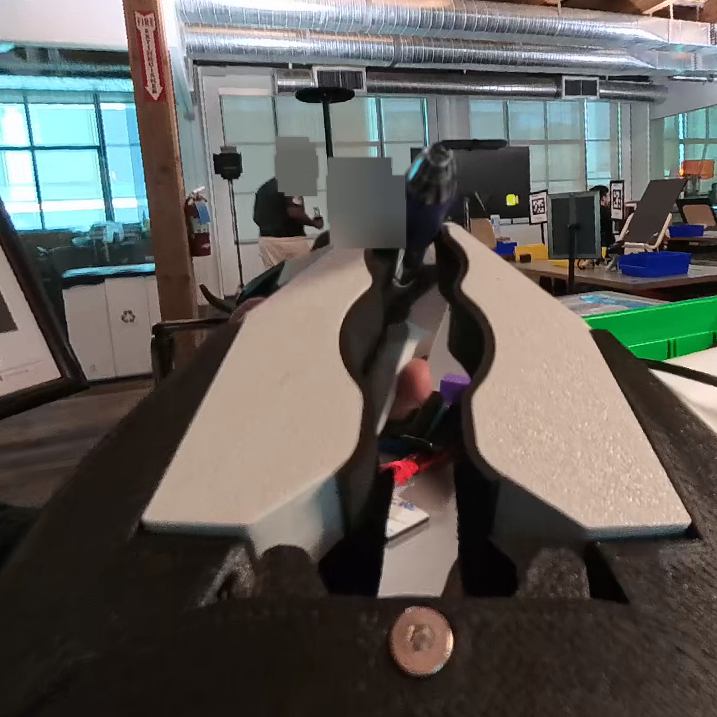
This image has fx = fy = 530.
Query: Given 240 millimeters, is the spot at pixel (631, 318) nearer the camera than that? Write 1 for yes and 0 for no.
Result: 0
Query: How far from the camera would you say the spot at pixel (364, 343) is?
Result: The depth is 110 millimeters.
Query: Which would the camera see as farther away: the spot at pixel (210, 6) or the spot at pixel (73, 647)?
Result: I think the spot at pixel (210, 6).
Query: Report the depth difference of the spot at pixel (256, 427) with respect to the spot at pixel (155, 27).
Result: Looks like -2621 millimeters.
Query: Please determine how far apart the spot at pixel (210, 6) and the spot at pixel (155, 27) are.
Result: My estimate is 1831 millimeters.
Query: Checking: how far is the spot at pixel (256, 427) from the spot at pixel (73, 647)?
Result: They're about 30 millimeters apart.
